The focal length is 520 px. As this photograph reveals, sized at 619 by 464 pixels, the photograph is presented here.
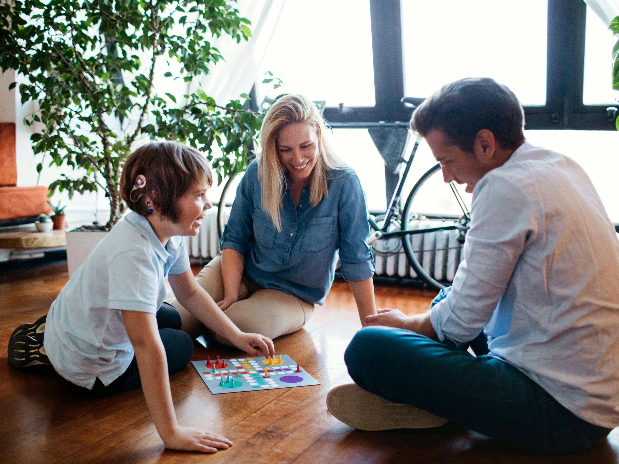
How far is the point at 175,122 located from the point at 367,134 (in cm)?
129

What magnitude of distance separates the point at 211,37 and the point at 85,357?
2.24m

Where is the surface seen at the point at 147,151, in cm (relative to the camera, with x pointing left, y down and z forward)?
(38, -19, 120)

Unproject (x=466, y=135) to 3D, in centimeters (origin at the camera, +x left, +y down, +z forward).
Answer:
(-31, -19, 103)

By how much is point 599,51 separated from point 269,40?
5.65 ft

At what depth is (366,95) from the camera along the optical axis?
319 centimetres

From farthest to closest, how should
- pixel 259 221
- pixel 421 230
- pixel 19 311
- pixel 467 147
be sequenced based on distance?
pixel 421 230 > pixel 19 311 > pixel 259 221 > pixel 467 147

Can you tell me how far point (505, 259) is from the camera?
96 centimetres

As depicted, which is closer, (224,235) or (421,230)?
(224,235)

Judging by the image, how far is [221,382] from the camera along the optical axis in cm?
146

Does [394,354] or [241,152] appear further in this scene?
[241,152]

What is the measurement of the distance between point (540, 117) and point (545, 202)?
2031 millimetres

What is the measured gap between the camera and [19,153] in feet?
10.4

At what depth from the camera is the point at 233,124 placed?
2.35 m

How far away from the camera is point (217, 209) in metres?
3.43

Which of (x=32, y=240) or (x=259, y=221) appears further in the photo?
(x=32, y=240)

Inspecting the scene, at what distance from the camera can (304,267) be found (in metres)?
1.85

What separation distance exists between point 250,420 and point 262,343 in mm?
222

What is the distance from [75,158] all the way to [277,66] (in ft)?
4.89

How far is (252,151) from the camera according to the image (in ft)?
8.54

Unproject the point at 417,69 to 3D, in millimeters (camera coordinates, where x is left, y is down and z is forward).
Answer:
(-630, -944, 3016)

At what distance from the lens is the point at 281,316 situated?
1819 mm

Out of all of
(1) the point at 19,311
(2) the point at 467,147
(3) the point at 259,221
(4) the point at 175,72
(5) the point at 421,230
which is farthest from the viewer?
(4) the point at 175,72
